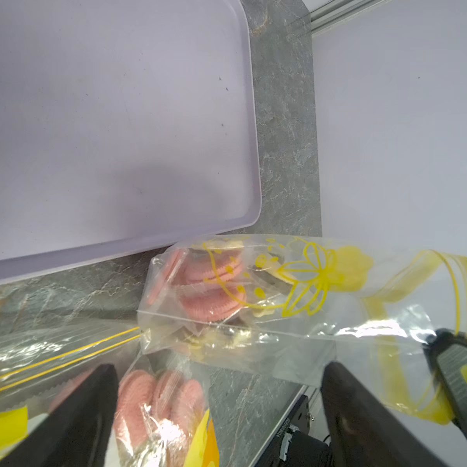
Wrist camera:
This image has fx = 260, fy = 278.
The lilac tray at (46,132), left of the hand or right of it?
left
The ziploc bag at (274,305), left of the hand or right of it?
right
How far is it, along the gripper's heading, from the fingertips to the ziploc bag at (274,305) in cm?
approximately 5.9 centimeters
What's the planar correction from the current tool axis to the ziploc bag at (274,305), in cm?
3.6 centimeters right, 2.1 centimeters down
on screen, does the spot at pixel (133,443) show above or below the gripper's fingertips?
below
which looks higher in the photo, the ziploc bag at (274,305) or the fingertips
the ziploc bag at (274,305)
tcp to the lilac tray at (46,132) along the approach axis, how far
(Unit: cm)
approximately 11.4 centimeters
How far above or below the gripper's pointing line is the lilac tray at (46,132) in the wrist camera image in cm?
6.5 centimeters up
